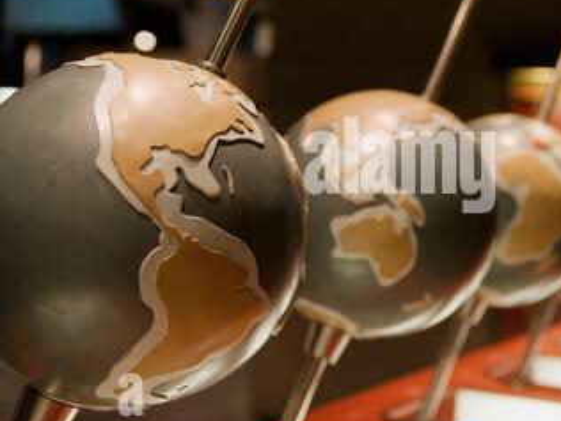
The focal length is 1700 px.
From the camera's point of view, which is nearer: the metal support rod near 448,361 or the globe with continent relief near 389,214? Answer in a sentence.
Weighing the metal support rod near 448,361 against the globe with continent relief near 389,214 for camera distance, the nearer is the globe with continent relief.
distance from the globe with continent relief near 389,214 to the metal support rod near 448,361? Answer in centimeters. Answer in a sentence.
The distance from the globe with continent relief near 389,214 to the metal support rod near 448,361 is 64.0 centimeters.
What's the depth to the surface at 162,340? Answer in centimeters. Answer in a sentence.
Seen from the camera, the surface at 162,340 lies at a depth of 132.6 centimeters.
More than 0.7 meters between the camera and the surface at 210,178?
yep
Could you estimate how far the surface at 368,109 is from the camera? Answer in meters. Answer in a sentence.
Measured from the camera, the surface at 368,109 is 1.706 meters away.
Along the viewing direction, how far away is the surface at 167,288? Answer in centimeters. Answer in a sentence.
The estimated depth of the surface at 167,288 from the camera is 131.3 centimeters.
